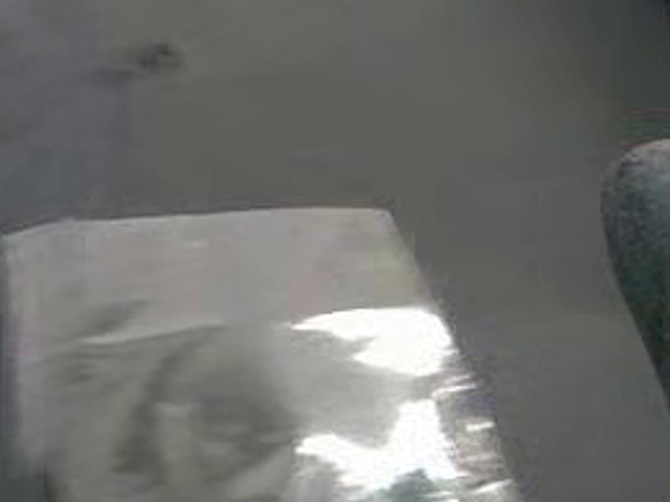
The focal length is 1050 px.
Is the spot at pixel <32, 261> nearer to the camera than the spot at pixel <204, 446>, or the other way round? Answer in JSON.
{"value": "spot at pixel <204, 446>"}

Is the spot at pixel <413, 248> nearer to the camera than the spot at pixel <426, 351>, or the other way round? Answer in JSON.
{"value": "spot at pixel <426, 351>"}

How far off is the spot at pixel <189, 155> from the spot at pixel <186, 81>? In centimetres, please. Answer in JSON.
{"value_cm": 1.9}

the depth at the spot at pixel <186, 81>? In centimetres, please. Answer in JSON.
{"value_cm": 19.9}

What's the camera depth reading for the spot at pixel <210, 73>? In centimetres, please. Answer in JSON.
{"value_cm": 20.1}

